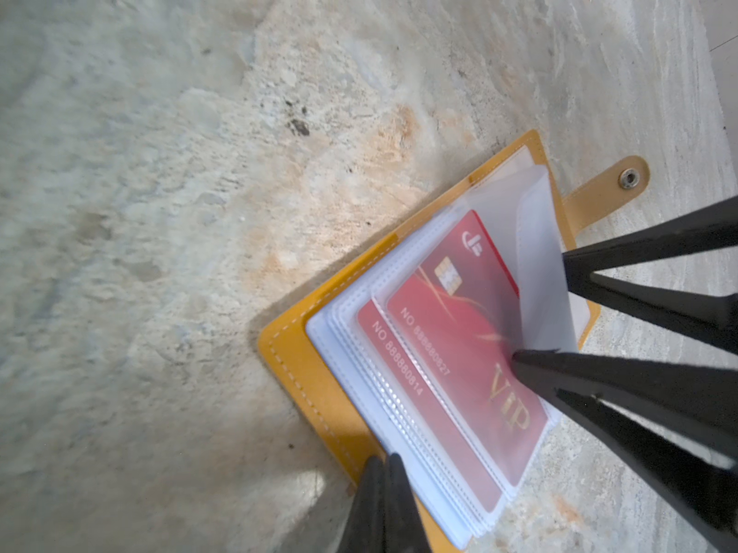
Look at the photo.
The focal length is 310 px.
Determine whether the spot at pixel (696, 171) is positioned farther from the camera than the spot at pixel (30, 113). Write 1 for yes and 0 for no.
1
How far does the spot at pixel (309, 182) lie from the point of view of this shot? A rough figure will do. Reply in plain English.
Close to 10 centimetres.
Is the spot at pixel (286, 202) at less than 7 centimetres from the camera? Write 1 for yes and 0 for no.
0
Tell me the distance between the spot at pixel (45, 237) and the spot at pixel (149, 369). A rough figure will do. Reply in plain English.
approx 3 centimetres
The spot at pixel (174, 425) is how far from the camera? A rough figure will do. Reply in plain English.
8 centimetres, roughly.
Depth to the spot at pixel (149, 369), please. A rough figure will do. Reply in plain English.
Approximately 8 centimetres.
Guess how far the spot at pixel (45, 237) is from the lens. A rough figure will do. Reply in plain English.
The depth is 7 centimetres.
